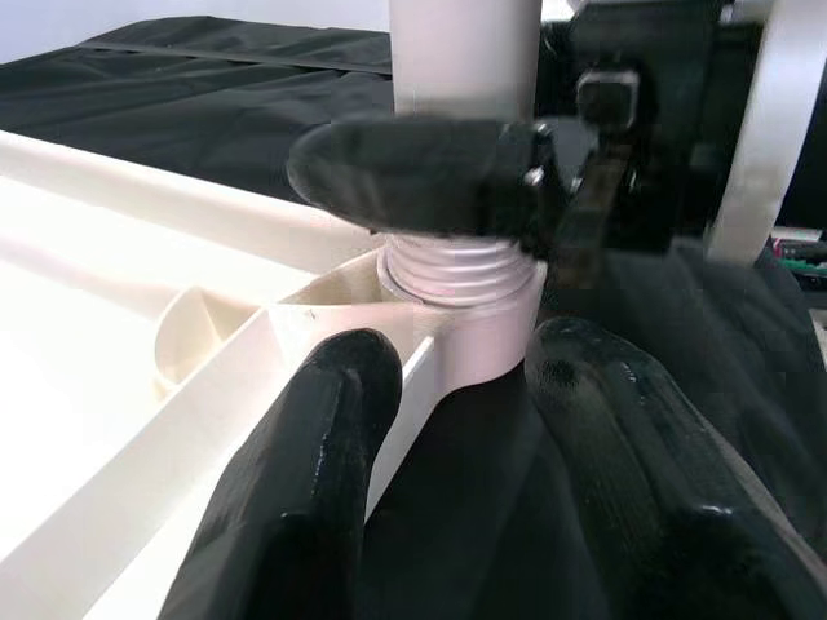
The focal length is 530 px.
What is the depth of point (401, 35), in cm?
11.4
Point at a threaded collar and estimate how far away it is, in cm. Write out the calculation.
Pixel: (452, 265)
Endpoints: (378, 268), (532, 277)
Span in the image = √((532 - 378)² + (277 - 268)²) = 154 px
True span ≈ 4.4 cm
Depth = focal length · true span / span in the image = 530 · 4.4 / 154 = 15.1 cm
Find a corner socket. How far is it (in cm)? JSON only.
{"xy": [472, 304], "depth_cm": 14.6}
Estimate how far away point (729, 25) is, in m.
0.09
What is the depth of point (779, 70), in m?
0.09
